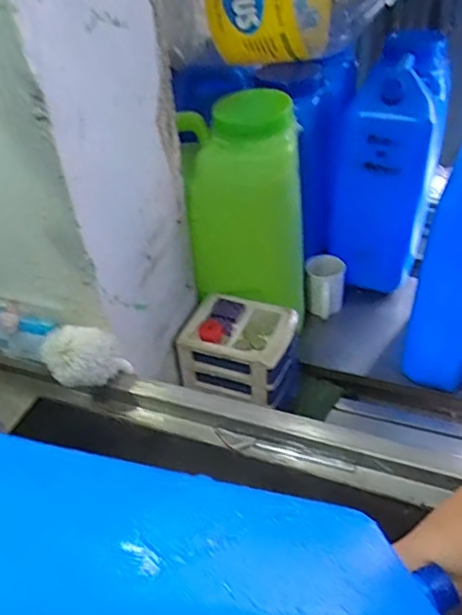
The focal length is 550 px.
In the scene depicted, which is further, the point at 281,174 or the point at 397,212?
the point at 397,212

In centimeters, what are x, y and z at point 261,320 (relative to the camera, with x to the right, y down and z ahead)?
(5.0, 2.2, 88.9)

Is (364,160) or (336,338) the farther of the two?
(336,338)

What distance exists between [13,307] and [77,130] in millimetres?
241

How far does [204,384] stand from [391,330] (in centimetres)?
45.8

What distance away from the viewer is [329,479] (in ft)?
1.921

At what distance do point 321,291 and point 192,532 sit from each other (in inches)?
31.02

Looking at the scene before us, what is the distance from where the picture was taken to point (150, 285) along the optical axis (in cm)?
76.5

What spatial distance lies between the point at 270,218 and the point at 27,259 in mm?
395

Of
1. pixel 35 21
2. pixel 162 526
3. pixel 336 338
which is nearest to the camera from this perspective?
pixel 162 526

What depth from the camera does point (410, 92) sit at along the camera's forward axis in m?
0.949

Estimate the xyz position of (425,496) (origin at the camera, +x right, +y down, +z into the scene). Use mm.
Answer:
(203, 197, 552)

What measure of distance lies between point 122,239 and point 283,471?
33.8 centimetres

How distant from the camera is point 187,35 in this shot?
1.124 m

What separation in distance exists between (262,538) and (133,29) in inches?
21.75

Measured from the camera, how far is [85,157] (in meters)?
0.585

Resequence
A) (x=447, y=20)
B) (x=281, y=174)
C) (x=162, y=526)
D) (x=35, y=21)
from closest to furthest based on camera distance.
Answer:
(x=162, y=526) → (x=35, y=21) → (x=281, y=174) → (x=447, y=20)

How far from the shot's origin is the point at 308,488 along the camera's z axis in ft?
1.970

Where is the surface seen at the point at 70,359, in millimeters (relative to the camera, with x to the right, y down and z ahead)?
(-181, 59, 621)

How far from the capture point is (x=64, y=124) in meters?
0.545

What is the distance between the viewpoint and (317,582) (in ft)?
1.053

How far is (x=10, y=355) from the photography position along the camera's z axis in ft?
2.323
